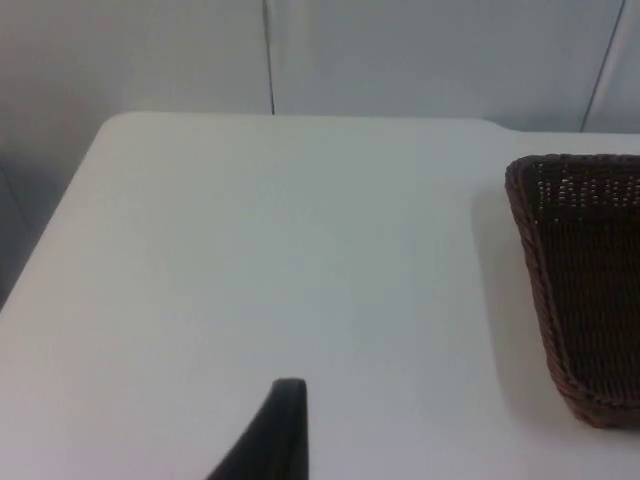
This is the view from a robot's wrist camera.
Measured in 3D, the distance from pixel (313, 131) to pixel (374, 215) is 171 mm.
Between pixel (374, 325) and pixel (374, 215), the one more in the foreground is pixel (374, 325).
The distance separating pixel (484, 375) and pixel (236, 294) is roughly 231 mm.
Measured from the camera, pixel (15, 205) sits behind pixel (351, 374) by 390 mm.
Between pixel (313, 131) and pixel (484, 375), the greater distance from the camera belongs to pixel (313, 131).
Taking depth into account, pixel (15, 205) and pixel (351, 374) are 634 mm apart.
Pixel (236, 294) has a depth from the camera of 570 mm.
